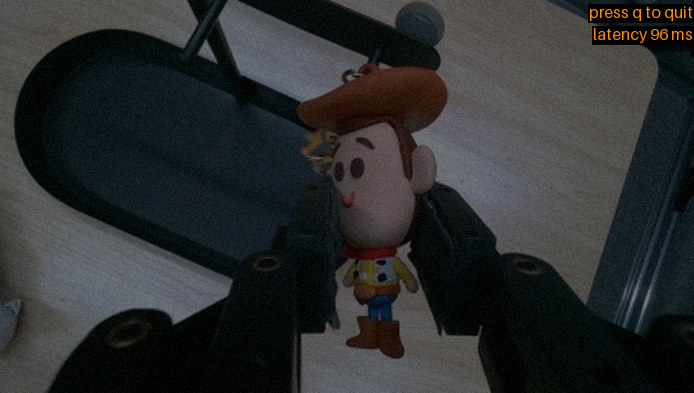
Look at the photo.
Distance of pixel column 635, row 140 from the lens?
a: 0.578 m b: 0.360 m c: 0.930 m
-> b
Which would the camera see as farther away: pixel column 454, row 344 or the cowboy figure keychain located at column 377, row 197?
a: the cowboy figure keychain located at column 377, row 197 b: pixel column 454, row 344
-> b
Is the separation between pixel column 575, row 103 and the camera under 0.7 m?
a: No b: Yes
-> b
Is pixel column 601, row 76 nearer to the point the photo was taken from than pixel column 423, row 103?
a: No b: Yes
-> a
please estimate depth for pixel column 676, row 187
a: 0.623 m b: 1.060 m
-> b
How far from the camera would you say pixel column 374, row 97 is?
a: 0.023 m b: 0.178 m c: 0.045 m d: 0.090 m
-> d
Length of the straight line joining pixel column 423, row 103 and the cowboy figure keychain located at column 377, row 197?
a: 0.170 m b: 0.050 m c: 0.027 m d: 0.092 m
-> c
